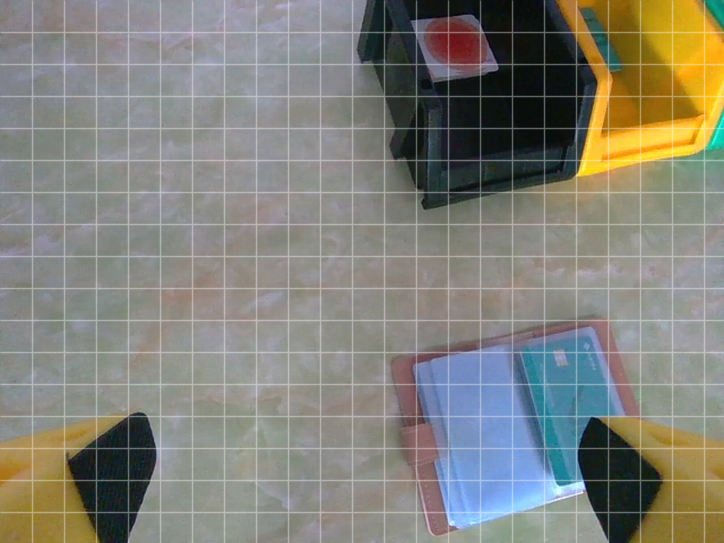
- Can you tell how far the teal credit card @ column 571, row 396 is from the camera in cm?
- The camera sees the teal credit card @ column 571, row 396 at a depth of 28.7 centimeters.
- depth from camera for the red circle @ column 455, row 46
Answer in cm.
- The red circle @ column 455, row 46 sits 35.7 centimeters from the camera.
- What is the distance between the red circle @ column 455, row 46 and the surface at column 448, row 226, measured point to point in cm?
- The distance separating the red circle @ column 455, row 46 and the surface at column 448, row 226 is roughly 15.3 centimeters.
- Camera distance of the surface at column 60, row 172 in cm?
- From where the picture was taken, the surface at column 60, row 172 is about 29.1 centimeters away.
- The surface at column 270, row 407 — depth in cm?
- The surface at column 270, row 407 appears at a camera distance of 26.8 centimeters.
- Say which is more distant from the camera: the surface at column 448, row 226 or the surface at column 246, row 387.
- Of the surface at column 448, row 226 and the surface at column 246, row 387, the more distant from the viewpoint is the surface at column 448, row 226.
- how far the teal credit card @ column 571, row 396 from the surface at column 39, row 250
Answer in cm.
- The direct distance between the teal credit card @ column 571, row 396 and the surface at column 39, row 250 works out to 35.1 centimeters.
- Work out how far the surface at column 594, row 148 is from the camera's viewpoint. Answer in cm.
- Looking through the camera, the surface at column 594, row 148 is about 30.8 centimeters away.
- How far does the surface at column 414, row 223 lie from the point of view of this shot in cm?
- The scene depth at the surface at column 414, row 223 is 32.0 centimeters.
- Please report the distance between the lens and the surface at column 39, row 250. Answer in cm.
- The z-distance from the camera to the surface at column 39, row 250 is 27.4 centimeters.
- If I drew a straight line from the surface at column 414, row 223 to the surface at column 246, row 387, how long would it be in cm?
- The straight-line distance between the surface at column 414, row 223 and the surface at column 246, row 387 is 15.9 centimeters.
